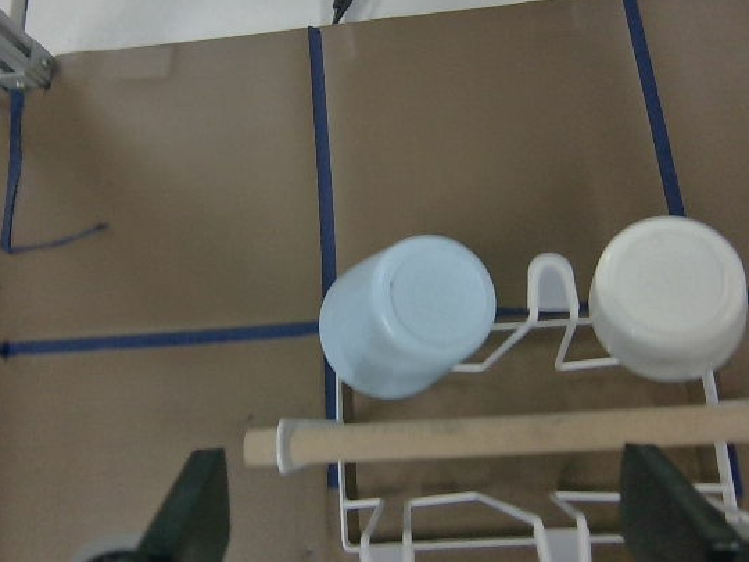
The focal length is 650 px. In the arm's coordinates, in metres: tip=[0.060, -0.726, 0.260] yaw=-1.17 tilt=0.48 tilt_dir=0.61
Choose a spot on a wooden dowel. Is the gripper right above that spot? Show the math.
Wooden dowel: pixel (538, 435)
Spot straight below the gripper: (432, 463)
Offset right in the image ≈ 0.040 m
Offset up in the image ≈ 0.009 m
Image right, in the arm's axes = (cos(yaw), sin(yaw)) = (cos(-1.17), sin(-1.17)) = (0.390, -0.921)
Image up, in the arm's axes = (-sin(yaw), cos(yaw)) = (0.921, 0.390)
Move = offset right * image right + offset up * image up = 0.040 * (0.390, -0.921) + 0.009 * (0.921, 0.390) = (0.024, -0.033) m
New position = tip + move = (0.060, -0.726) + (0.024, -0.033) = (0.084, -0.759) m
Length of the move = sqrt(0.024^2 + (-0.033)^2) = 0.041 m
Lined up (within 0.02 m)? 0.041 >= 0.02, so no
